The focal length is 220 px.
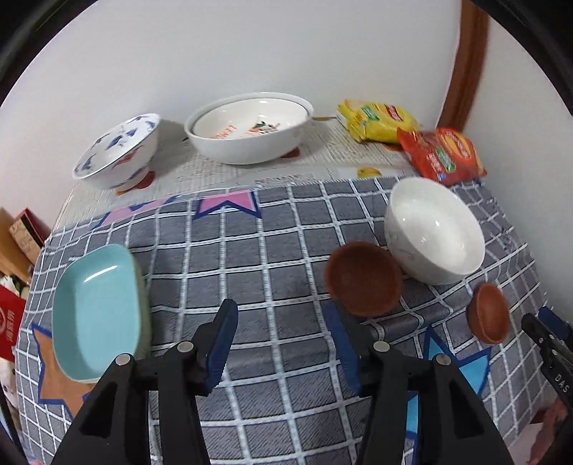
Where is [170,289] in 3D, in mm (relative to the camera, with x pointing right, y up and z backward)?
(-115, -41, -201)

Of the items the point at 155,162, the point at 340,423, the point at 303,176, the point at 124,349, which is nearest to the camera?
the point at 340,423

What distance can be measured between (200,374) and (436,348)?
0.21 m

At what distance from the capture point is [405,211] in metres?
0.21

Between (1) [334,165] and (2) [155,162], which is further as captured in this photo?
(2) [155,162]

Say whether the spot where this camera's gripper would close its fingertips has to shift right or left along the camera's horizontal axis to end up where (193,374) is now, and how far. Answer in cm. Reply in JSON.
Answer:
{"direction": "left", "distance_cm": 3.1}

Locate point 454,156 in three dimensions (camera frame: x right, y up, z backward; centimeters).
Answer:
(27.8, 14.9, -25.3)

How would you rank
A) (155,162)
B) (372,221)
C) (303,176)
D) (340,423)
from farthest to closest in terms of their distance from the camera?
(155,162), (303,176), (372,221), (340,423)

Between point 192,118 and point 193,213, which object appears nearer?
point 193,213

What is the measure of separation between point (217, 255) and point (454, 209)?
0.28 m

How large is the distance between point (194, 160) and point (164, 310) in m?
0.25

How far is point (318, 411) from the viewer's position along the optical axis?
141 millimetres

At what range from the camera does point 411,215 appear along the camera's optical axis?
0.21m

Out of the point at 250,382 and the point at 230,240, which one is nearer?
the point at 250,382

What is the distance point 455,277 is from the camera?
14.7cm

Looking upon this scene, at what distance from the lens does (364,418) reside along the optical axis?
13.4cm

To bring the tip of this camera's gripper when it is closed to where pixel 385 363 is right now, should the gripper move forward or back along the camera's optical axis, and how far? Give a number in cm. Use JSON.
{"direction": "back", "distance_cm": 6.6}

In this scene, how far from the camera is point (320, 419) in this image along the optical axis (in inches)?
5.42

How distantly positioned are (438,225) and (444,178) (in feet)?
0.33

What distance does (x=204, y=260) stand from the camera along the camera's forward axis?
0.22 meters

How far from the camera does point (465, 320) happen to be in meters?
0.17

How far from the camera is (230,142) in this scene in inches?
9.25

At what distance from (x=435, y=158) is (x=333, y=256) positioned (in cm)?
23.6

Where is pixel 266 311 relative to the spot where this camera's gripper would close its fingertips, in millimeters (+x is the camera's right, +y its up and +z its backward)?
(-14, -21, -61)

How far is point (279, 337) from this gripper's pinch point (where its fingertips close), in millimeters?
57

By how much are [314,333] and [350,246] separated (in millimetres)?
83

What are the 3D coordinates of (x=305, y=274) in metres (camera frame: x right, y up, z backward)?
(0.021, -0.025, -0.211)
